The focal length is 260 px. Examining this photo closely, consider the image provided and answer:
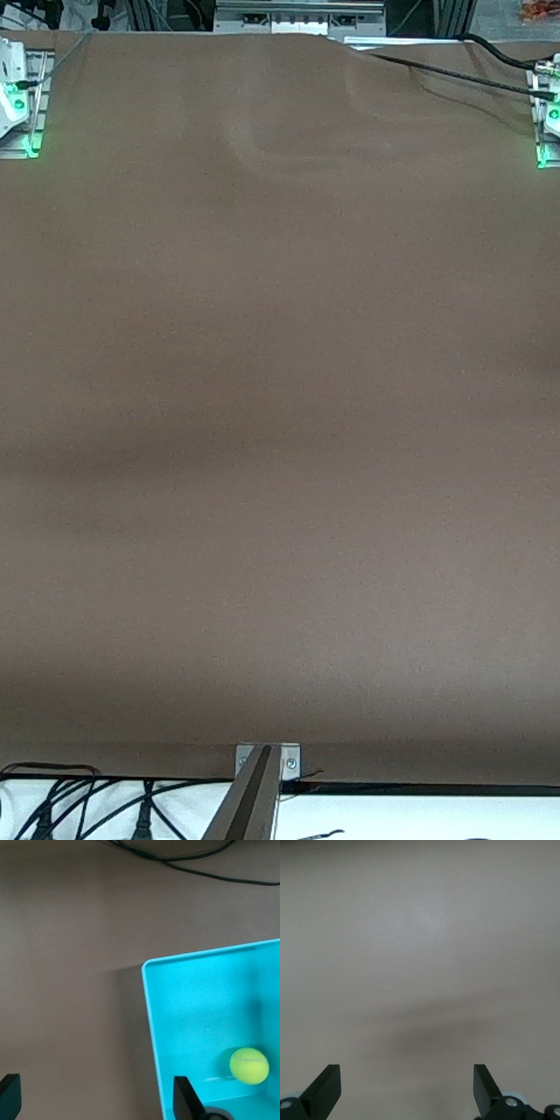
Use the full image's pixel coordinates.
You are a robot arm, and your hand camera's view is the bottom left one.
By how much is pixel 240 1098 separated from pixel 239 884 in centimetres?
41.4

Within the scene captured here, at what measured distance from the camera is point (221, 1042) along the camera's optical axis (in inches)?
20.64

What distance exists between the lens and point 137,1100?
516 millimetres

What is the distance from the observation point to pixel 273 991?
0.48m

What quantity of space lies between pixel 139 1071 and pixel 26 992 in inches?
10.37

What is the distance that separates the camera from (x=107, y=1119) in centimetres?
51.3

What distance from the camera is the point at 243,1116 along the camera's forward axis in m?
0.49

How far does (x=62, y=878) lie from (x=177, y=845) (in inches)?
8.35

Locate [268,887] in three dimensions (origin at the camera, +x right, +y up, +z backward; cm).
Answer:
(23.4, 16.8, -50.0)

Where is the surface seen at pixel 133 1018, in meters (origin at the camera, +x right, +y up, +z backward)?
(-0.014, -0.073, -0.497)

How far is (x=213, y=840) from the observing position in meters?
0.48

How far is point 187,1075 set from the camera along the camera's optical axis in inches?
20.61

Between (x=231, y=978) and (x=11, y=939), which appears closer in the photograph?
(x=11, y=939)

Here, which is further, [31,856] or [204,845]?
[204,845]

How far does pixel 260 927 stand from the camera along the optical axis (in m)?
0.51

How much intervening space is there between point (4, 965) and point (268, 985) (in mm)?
480
